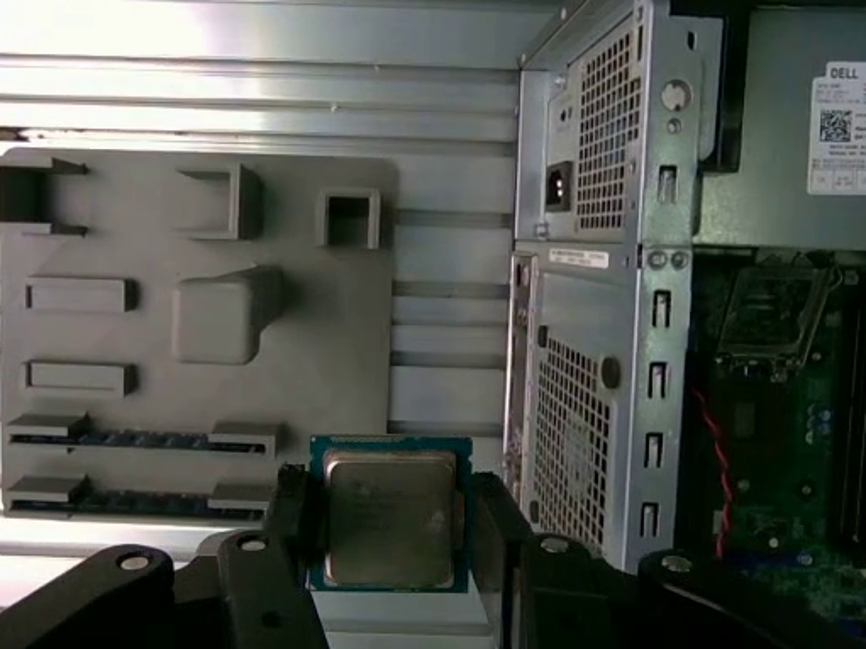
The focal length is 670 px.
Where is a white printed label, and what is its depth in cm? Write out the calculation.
Pixel: (856, 126)
Endpoints: (856, 61), (856, 195)
Span in the image = 195 - 61 = 134 px
Real span ≈ 4.3 cm
Depth = focal length * real span / span in the image = 670 * 4.3 / 134 = 21.5 cm
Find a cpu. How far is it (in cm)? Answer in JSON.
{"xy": [388, 515], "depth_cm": 15.1}
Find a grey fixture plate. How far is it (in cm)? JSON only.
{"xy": [197, 305], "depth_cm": 23.2}
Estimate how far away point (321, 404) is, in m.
0.376
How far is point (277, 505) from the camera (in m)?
0.135
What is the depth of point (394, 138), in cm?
37.2
